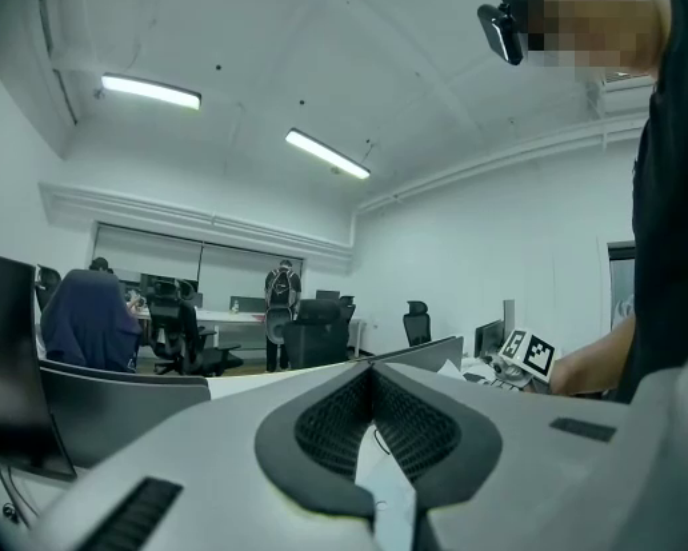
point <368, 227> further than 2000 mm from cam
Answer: Yes
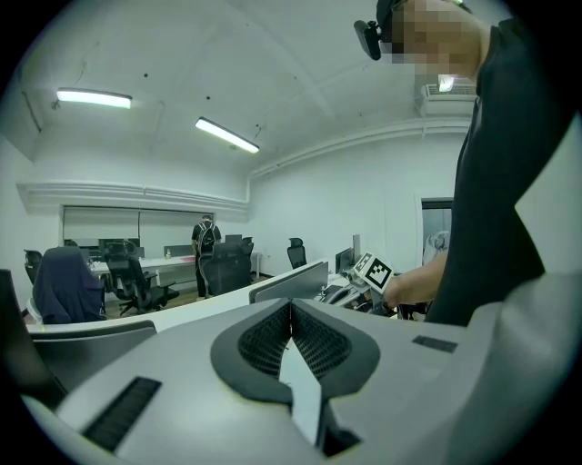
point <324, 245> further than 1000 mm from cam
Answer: Yes
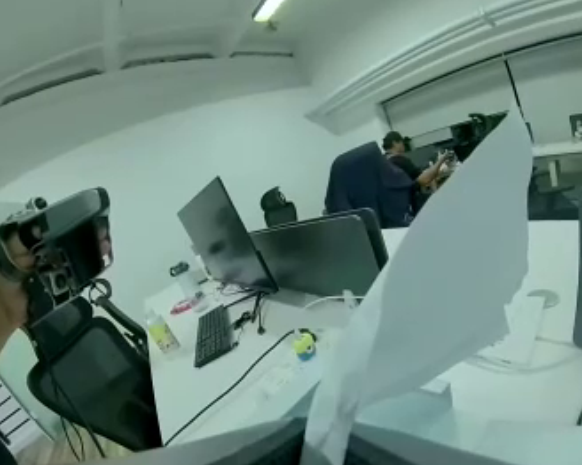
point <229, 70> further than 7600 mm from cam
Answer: No
